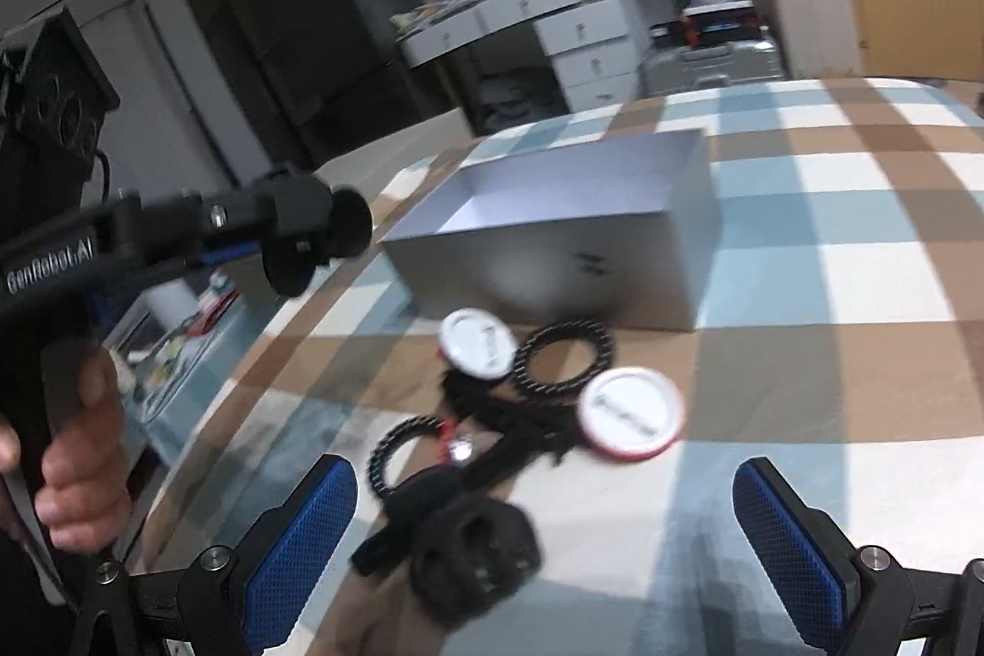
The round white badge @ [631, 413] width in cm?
4.2 cm.
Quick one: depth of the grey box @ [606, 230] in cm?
18.5 cm.
